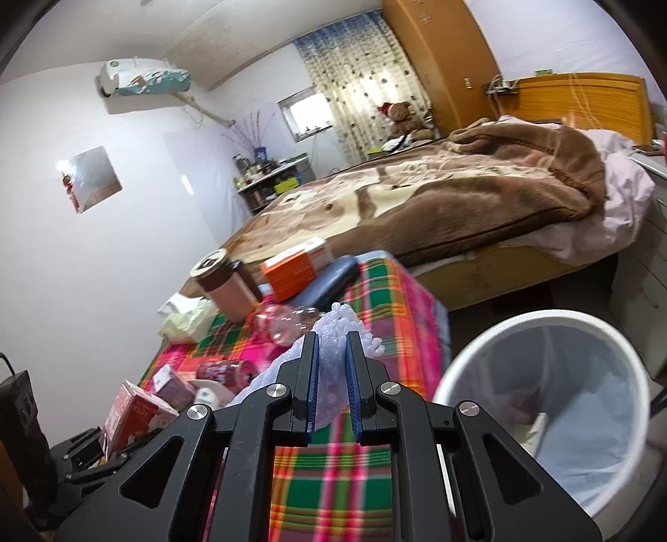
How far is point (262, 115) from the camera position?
92.16 inches

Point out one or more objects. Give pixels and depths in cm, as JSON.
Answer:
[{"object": "plastic bottle", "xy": [292, 321], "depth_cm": 33.1}, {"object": "brown blanket", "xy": [459, 192], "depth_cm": 59.1}, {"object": "bin", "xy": [542, 329], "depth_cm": 20.6}]

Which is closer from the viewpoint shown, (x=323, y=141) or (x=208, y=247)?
(x=208, y=247)

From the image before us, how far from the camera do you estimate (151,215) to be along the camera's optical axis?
56.09 inches

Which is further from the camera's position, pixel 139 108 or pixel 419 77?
pixel 419 77

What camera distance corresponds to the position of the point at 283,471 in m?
0.198

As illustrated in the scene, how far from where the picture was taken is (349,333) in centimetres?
11.5

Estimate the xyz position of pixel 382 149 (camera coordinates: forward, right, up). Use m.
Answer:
(2.138, 0.517, 1.180)

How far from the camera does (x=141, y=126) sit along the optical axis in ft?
4.392

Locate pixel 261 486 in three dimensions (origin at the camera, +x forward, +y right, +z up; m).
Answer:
(0.042, -0.015, -0.047)

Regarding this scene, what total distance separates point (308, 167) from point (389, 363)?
8.515 ft

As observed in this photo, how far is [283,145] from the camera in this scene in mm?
2520

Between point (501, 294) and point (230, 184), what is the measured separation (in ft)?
8.152

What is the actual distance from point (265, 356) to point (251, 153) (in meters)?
2.779

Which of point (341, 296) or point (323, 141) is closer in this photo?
point (341, 296)

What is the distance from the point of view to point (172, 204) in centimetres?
162.8

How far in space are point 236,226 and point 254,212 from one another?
1.119ft

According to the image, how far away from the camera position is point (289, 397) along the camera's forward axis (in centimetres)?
7.4
